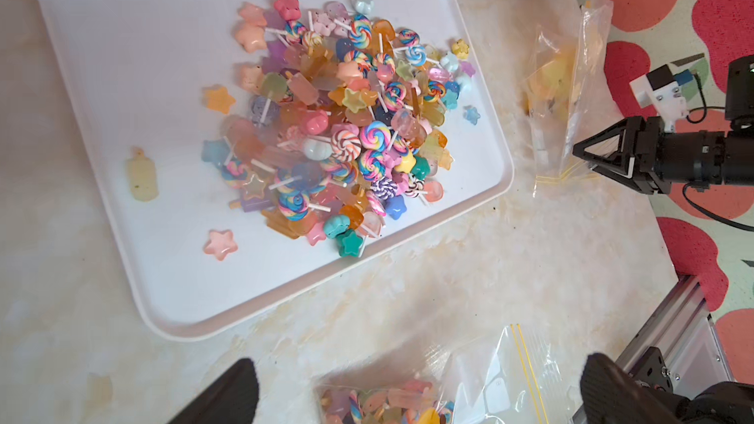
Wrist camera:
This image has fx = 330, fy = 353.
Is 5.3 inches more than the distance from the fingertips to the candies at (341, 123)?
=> No.
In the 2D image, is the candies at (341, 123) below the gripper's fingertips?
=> No.
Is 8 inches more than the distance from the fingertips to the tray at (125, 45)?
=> No.
